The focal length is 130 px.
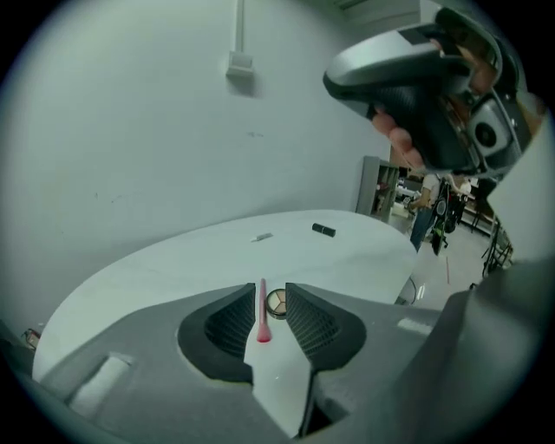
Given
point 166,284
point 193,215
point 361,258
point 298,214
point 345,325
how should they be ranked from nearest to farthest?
point 345,325, point 166,284, point 361,258, point 193,215, point 298,214

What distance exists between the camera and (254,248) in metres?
0.35

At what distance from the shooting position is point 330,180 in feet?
2.53

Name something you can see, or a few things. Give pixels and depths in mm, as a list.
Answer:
- brush (262, 312): 190 mm

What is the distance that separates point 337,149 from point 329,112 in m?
0.23

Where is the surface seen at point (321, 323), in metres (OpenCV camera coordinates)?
(0.027, 0.062, 0.064)

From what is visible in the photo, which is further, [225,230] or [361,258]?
[225,230]

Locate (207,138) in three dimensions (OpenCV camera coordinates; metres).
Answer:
(-0.226, -0.273, 0.366)

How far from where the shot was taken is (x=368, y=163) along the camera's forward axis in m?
0.92

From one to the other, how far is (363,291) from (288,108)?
686 mm

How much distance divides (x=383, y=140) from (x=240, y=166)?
165.7 centimetres

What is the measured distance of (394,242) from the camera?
1.111ft

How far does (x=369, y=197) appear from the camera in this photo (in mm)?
1008

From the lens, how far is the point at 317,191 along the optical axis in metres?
0.73

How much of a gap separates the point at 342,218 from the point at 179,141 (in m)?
0.65

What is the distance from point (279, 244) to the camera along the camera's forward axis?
1.202ft

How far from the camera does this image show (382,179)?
1.06 meters

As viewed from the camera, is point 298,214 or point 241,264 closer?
point 241,264
